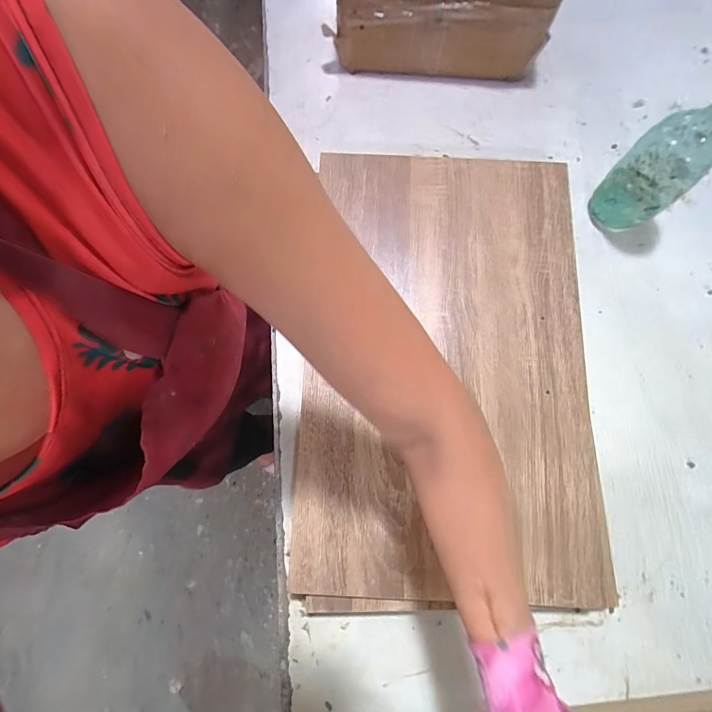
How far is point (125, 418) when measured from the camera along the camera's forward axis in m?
0.282

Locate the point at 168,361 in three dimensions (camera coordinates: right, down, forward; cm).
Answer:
(-11.8, 0.4, 23.9)

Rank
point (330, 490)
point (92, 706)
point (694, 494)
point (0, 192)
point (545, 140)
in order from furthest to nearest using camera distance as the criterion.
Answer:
point (92, 706)
point (545, 140)
point (694, 494)
point (330, 490)
point (0, 192)

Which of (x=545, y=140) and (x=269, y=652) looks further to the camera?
(x=269, y=652)

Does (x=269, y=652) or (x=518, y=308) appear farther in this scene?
(x=269, y=652)

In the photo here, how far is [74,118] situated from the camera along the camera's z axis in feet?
0.416

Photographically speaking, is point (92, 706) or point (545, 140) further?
point (92, 706)

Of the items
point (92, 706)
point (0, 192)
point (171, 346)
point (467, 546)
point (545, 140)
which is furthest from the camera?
point (92, 706)

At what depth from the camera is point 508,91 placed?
1.997 ft

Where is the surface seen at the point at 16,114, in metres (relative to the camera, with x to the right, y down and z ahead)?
(-0.110, -0.078, 0.123)

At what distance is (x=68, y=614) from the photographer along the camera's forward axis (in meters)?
1.211

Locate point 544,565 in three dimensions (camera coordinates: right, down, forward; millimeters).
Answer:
(210, 234, 424)

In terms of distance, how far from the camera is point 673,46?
0.616 metres

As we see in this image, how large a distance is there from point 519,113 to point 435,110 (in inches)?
5.28

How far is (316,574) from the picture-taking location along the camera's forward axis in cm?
41.9

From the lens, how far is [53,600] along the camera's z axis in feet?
3.974

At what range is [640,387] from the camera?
516 mm

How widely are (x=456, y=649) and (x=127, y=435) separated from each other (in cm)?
43.3

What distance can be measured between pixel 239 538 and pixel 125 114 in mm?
1387

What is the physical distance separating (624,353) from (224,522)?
1.260 metres

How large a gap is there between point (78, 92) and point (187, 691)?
1.618 meters

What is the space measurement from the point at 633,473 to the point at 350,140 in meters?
0.653

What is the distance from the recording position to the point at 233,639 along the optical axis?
122.2 cm
